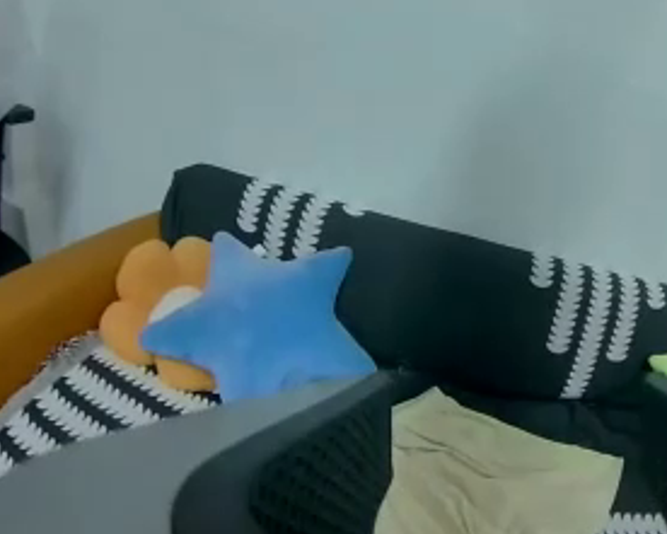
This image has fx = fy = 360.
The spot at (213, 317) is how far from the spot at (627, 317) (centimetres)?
approx 73.3cm

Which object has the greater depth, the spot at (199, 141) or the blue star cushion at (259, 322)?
The spot at (199, 141) is deeper.

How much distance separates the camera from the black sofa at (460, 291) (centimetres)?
Depth: 66.5cm.

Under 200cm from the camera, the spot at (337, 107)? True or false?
True.

